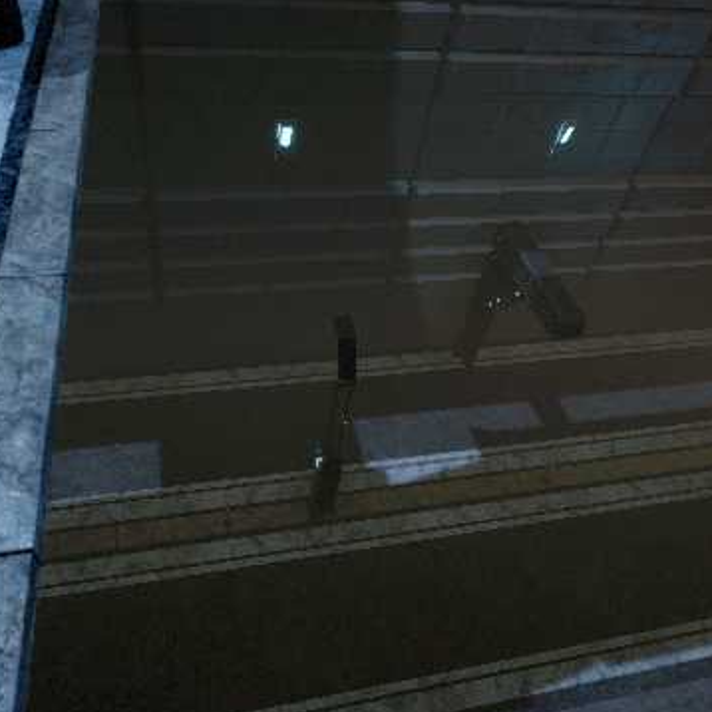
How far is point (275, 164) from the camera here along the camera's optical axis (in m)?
13.6

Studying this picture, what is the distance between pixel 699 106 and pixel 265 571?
14806 mm

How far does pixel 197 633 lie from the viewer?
13357mm

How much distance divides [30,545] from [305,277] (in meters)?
14.3

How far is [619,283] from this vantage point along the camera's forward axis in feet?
63.1

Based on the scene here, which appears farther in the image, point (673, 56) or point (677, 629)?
point (677, 629)

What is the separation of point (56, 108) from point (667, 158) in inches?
641

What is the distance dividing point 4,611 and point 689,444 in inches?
787

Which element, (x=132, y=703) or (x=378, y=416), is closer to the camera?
(x=132, y=703)

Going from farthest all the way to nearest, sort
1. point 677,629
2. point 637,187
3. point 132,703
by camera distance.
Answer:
point 637,187
point 677,629
point 132,703

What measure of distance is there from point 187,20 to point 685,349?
18308mm

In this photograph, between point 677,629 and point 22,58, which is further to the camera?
point 677,629

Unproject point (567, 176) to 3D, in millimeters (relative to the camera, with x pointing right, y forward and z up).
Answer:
(5236, 15873, 4533)

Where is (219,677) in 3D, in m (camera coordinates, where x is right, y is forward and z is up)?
(-2.72, 12.90, -6.28)

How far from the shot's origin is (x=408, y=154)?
46.7ft

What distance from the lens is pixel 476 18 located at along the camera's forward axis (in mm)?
12004

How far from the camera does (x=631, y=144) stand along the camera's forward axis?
15.6 m

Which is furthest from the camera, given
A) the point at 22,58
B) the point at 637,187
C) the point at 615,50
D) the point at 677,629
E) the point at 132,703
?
the point at 637,187

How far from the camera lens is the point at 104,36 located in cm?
1056

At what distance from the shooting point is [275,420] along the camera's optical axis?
17132 millimetres

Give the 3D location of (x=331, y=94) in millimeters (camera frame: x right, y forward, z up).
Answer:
(-529, 12660, 5381)

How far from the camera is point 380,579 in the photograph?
14.7m

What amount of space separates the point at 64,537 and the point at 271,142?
9.84 meters
